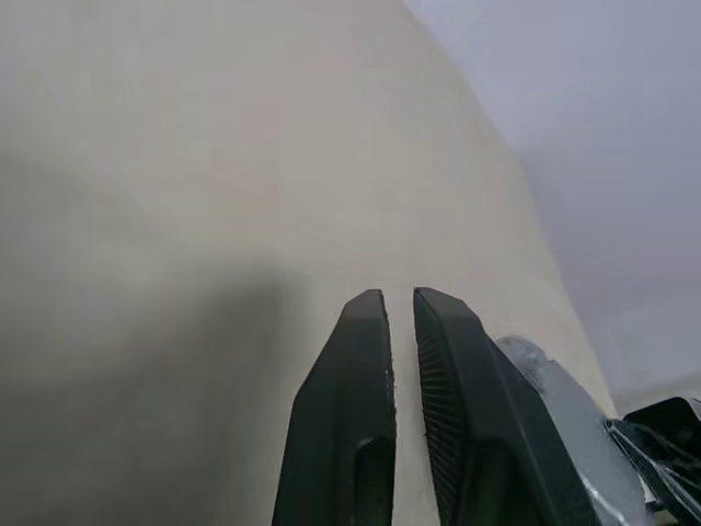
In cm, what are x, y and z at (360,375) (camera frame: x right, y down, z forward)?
(0.2, 1.7, 6.7)

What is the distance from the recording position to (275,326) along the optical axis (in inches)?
4.71

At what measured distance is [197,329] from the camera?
3.93 inches

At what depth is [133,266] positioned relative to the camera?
9.5cm

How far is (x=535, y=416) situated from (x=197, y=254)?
0.277 feet

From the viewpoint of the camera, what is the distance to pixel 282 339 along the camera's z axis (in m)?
0.12

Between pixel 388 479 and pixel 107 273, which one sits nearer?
pixel 388 479

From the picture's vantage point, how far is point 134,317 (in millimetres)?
91

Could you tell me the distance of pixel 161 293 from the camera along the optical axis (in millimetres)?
98

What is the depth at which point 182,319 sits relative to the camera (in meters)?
0.10

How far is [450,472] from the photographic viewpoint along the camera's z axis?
6.5cm

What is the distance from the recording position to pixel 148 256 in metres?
0.10

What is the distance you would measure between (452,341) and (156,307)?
0.212ft

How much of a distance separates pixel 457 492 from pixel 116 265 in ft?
0.26

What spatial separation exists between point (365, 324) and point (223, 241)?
2.26 inches

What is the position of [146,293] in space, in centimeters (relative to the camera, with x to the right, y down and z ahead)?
(-4.5, 0.6, 9.5)

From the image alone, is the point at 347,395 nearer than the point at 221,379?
Yes

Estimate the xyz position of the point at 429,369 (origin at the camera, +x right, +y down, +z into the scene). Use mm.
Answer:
(15, 19, 80)

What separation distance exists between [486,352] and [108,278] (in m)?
0.08

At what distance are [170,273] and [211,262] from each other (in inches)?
0.50
